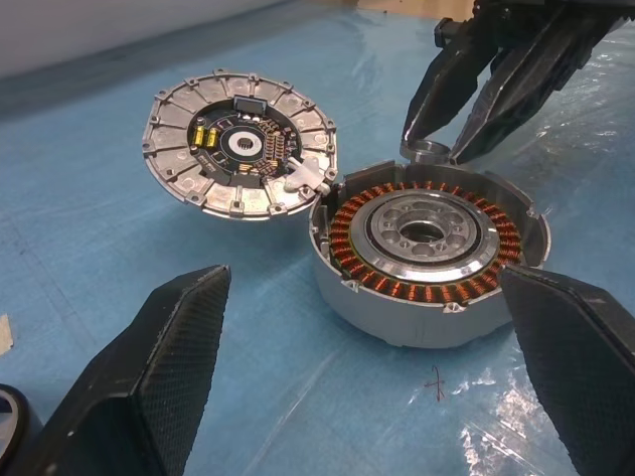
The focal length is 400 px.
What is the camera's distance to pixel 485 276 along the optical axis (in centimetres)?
14.2

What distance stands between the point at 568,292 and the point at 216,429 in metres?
0.117

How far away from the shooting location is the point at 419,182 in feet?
0.623

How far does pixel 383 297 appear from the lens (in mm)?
130

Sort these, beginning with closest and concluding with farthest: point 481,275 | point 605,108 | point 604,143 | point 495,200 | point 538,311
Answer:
1. point 538,311
2. point 481,275
3. point 495,200
4. point 604,143
5. point 605,108

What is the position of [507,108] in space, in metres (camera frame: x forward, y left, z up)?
(0.143, -0.069, 0.047)

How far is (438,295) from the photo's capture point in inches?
5.37

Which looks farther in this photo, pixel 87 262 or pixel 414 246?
pixel 87 262

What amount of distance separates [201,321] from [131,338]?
1.7 centimetres

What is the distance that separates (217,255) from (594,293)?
6.54 inches

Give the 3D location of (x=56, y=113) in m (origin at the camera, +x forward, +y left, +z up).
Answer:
(0.380, 0.252, 0.121)

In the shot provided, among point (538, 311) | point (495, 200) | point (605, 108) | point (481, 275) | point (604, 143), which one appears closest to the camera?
point (538, 311)

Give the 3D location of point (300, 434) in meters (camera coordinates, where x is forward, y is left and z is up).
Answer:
(0.131, 0.006, -0.066)

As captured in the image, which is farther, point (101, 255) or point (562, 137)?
point (562, 137)

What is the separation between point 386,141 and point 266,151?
4.69 inches

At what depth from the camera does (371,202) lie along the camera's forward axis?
0.582 feet

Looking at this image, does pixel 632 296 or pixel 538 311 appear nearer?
pixel 538 311

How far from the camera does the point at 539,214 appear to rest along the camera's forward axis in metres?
0.154

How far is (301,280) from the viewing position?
0.185m

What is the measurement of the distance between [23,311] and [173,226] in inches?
3.20

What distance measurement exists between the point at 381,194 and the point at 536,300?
4.13 inches

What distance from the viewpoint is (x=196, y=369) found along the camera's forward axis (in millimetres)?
80

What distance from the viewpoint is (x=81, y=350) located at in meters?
0.166
